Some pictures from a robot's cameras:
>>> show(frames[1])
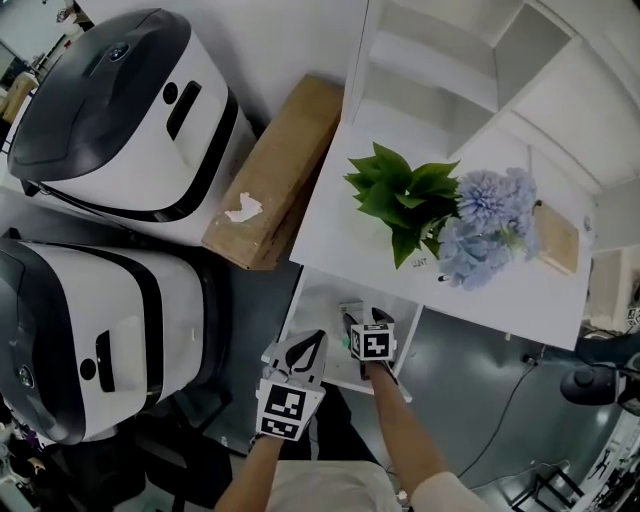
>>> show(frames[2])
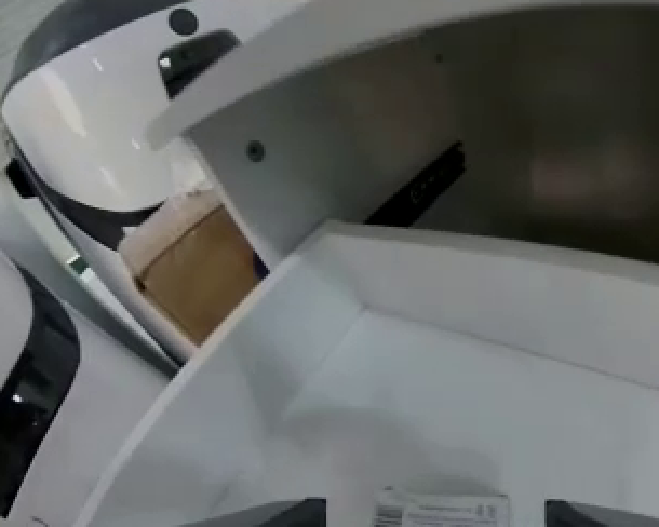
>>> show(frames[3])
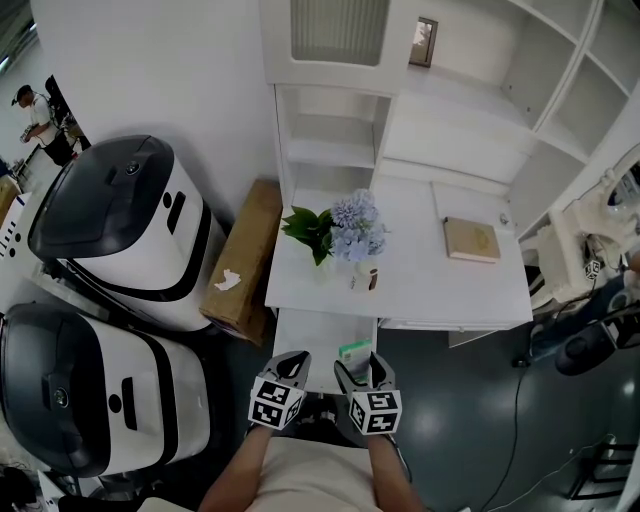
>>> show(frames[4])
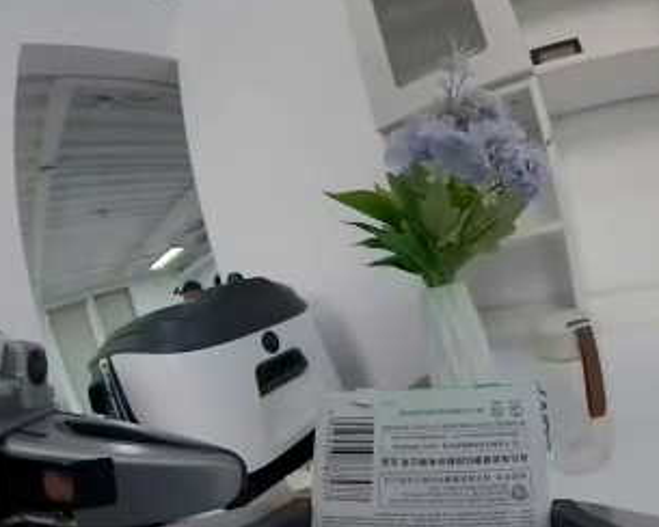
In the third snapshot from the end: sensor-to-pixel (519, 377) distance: 6.4 inches
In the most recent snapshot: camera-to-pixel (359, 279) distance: 39.5 inches
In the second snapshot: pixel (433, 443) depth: 6.3 inches
